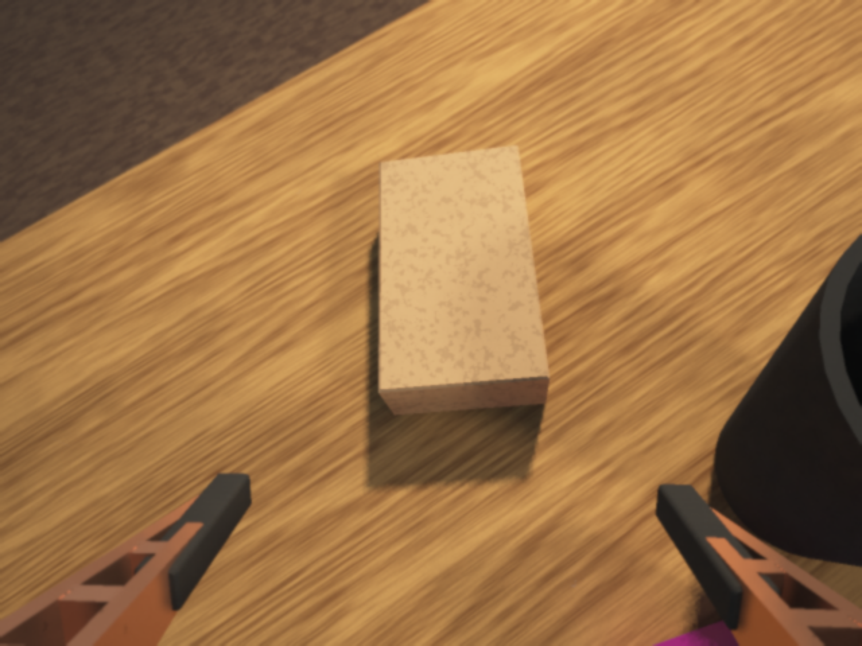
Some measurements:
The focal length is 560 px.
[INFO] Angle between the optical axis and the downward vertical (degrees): 26
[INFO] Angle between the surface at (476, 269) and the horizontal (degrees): 0
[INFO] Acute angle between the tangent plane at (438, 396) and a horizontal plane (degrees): 90
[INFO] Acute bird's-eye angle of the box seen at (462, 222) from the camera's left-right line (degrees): 88
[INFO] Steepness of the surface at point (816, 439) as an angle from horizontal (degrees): 84
